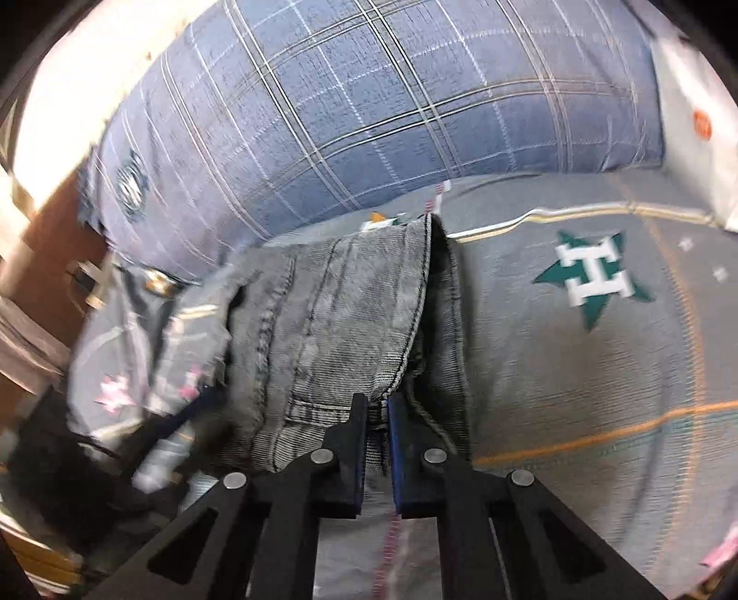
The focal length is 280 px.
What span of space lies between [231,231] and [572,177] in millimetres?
540

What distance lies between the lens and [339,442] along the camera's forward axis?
93mm

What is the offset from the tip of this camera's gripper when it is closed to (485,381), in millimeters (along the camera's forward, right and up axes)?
(51, 76, -6)

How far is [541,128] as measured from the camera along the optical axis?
0.812ft

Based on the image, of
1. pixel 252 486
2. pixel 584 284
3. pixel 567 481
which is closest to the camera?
pixel 252 486

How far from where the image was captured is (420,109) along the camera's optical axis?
0.274m

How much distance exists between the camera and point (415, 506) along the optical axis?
0.066 metres

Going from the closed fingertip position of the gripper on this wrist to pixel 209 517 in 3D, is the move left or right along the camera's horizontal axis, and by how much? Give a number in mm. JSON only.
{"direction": "left", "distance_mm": 45}

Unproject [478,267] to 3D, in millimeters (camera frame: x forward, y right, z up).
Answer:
(234, 92, 45)

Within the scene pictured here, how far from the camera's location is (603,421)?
0.415ft

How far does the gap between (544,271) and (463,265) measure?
73 millimetres

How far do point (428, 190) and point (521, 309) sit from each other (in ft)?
0.711

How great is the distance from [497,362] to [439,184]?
256 mm

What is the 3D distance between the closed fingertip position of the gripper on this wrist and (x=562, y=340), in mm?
141

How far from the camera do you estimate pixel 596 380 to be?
142 millimetres

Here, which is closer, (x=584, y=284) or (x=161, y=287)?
(x=584, y=284)

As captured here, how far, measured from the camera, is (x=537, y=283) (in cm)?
20.0

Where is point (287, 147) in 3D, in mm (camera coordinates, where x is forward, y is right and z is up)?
(335, -121, 242)

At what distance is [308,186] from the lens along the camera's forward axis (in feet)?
1.235

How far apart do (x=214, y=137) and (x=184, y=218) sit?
18.5cm

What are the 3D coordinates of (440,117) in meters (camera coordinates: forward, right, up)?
(0.276, 0.082, 0.246)

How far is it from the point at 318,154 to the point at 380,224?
139 mm

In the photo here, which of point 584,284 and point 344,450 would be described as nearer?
point 344,450

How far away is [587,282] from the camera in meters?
0.178

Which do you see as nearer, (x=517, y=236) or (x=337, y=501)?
(x=337, y=501)

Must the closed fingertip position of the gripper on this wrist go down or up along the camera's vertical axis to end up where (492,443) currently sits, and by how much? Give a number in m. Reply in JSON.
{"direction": "down", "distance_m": 0.042}

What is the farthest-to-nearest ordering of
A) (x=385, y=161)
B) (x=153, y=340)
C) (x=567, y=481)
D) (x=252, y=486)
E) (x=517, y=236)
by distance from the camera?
(x=153, y=340) > (x=385, y=161) > (x=517, y=236) > (x=567, y=481) > (x=252, y=486)
